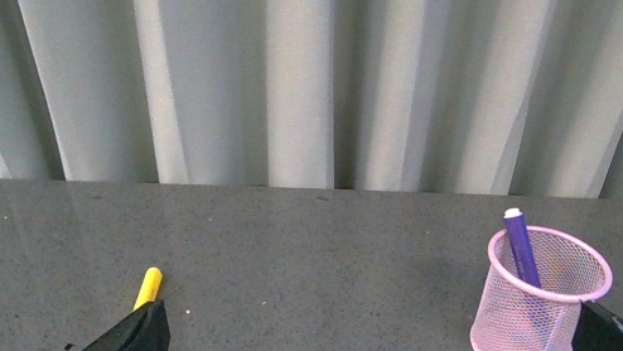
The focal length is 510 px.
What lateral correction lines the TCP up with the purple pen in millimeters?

143 mm right, more or less.

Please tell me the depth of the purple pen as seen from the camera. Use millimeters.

390 mm, roughly.

